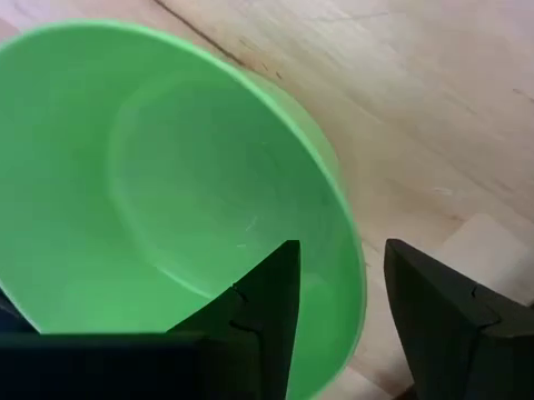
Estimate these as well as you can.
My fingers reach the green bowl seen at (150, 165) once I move 7.0 cm left, 2.2 cm up and 3.0 cm forward.
